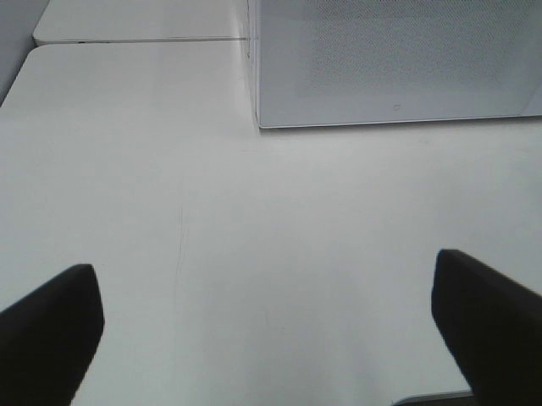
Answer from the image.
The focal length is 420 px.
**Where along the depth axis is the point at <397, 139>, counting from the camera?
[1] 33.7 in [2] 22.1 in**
[2]

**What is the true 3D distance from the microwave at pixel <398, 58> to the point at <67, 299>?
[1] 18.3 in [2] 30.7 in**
[1]

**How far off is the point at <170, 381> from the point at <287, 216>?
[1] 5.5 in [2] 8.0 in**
[2]

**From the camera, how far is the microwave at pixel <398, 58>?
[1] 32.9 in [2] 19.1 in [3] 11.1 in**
[2]

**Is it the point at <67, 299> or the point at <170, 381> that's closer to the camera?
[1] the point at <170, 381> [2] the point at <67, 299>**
[2]

